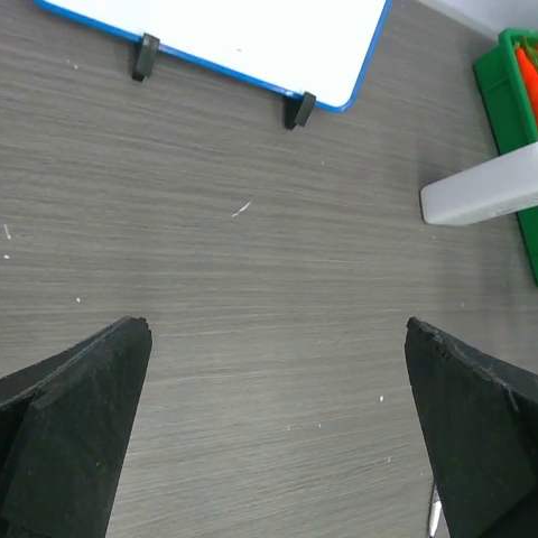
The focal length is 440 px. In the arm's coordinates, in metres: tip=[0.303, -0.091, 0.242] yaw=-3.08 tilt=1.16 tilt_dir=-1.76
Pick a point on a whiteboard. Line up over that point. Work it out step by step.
Whiteboard: at (293, 47)
Where the gripper would land: (133, 350)
Gap right in the picture ≈ 0.110 m
Gap up in the picture ≈ 0.272 m
Picture right, in the arm's axes = (cos(yaw), sin(yaw)) = (cos(-3.08), sin(-3.08)) = (-0.998, -0.062)
Picture up, in the arm's axes = (-sin(yaw), cos(yaw)) = (0.062, -0.998)
Move = gap right × picture right + gap up × picture up = 0.110 × (-0.998, -0.062) + 0.272 × (0.062, -0.998) = (-0.093, -0.278) m
Target = tip + move = (0.303, -0.091) + (-0.093, -0.278) = (0.210, -0.369) m
Length of the move = √((-0.093)² + (-0.278)²) = 0.293 m
Lined up already (within 0.02 m)? 0.293 ≥ 0.02, so no
